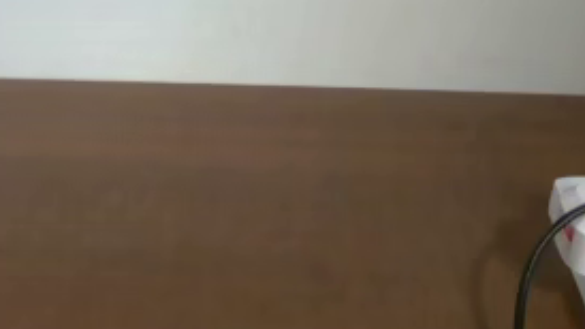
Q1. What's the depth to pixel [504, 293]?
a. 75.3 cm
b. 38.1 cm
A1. b. 38.1 cm

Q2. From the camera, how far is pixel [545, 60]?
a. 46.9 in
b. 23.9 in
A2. b. 23.9 in

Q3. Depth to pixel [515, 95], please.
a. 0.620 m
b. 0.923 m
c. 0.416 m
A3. a. 0.620 m

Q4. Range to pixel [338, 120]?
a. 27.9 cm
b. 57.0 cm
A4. b. 57.0 cm

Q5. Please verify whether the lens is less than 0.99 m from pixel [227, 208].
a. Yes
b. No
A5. a. Yes

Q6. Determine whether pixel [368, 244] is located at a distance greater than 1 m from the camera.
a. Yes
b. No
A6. b. No

